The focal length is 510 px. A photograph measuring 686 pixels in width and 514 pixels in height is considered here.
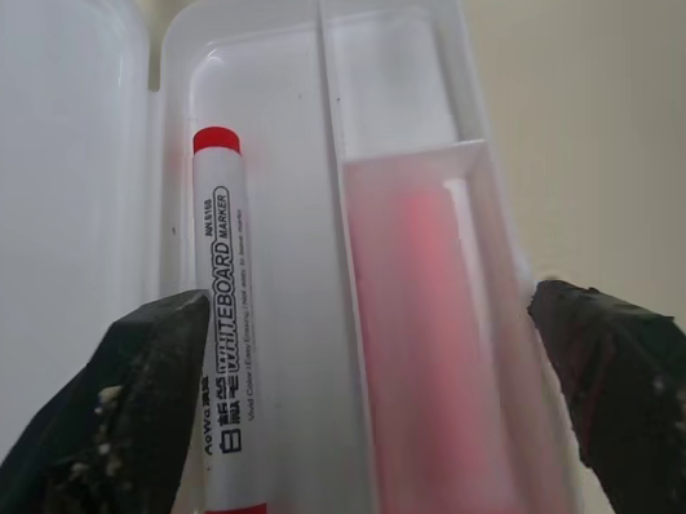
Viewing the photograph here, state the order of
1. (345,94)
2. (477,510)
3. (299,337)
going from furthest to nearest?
(345,94)
(299,337)
(477,510)

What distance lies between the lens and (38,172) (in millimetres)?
114

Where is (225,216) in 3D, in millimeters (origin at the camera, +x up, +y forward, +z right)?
(10, 129, -30)

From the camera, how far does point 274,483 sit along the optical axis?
0.116 m

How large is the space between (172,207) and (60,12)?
5.7 centimetres

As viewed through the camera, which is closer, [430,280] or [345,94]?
[430,280]

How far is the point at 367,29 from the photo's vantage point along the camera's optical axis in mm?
155

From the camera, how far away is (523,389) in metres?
0.113

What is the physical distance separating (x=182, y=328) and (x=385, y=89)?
9.4cm

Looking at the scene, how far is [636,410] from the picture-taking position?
71 millimetres

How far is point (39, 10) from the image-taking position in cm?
12.4

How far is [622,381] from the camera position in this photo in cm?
7.4

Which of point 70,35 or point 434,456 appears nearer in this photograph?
point 434,456

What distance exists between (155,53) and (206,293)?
0.291ft

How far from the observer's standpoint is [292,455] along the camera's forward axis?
11.8 centimetres

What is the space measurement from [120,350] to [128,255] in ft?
0.196

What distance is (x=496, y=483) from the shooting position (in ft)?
0.347

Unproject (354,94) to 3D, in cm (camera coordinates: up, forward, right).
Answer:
(4.7, 14.8, 0.3)

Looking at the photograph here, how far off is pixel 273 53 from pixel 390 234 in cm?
7.3

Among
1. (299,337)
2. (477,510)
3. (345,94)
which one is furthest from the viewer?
(345,94)

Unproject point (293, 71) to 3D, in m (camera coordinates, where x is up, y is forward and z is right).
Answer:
(0.056, 0.153, -0.015)

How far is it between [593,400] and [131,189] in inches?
4.53

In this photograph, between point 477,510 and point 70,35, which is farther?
point 70,35
